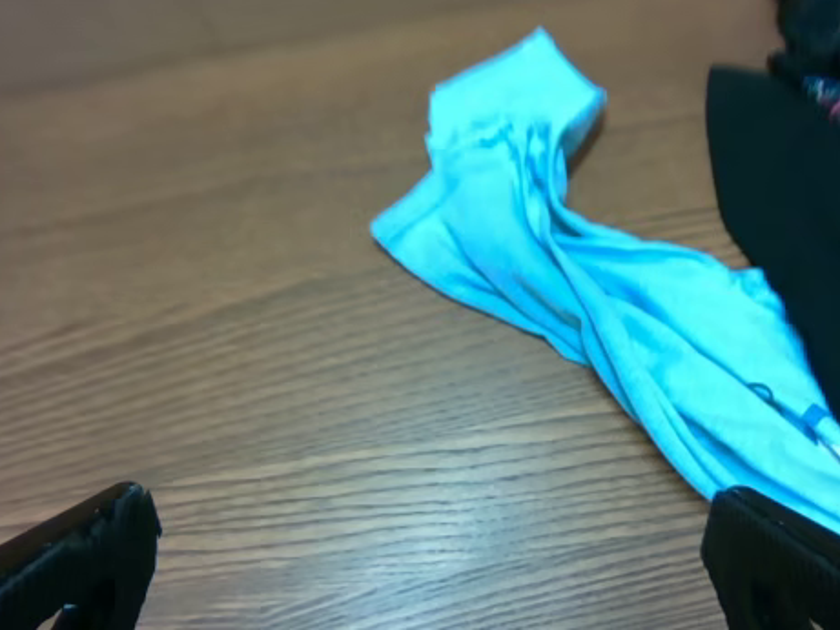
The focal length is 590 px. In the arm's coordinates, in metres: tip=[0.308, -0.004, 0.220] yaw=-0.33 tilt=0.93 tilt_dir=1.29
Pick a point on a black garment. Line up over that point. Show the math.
Black garment: at (797, 199)
Where the gripper would land: (463, 590)
Error right in the picture ≈ 0.221 m
Error up in the picture ≈ 0.227 m
Picture right, in the arm's axes = (cos(yaw), sin(yaw)) = (cos(-0.33), sin(-0.33)) = (0.946, -0.324)
Picture up, in the arm's axes = (-sin(yaw), cos(yaw)) = (0.324, 0.946)
Move = error right × picture right + error up × picture up = 0.221 × (0.946, -0.324) + 0.227 × (0.324, 0.946) = (0.283, 0.143) m
New position = tip + move = (0.308, -0.004) + (0.283, 0.143) = (0.591, 0.139) m
Distance to move = √(0.283² + 0.143²) = 0.317 m
Lined up to begin with (within 0.02 m)? 0.317 ≥ 0.02, so no
